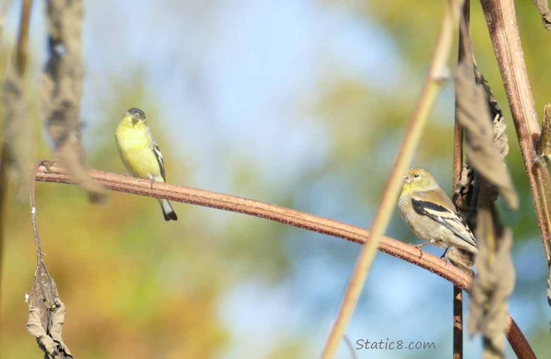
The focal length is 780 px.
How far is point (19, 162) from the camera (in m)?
0.561
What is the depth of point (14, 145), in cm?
56.1
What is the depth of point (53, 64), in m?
0.578
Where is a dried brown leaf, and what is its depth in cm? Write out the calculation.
Pixel: (481, 134)
Edge pixels: (457, 64), (510, 207)
Size in the image = √((510 - 457)² + (207 - 64)²) = 153 px
Real size ≈ 11.5 cm
Distance from the camera = focal length × real size / size in the image = 780 × 11.5 / 153 = 58.6 cm
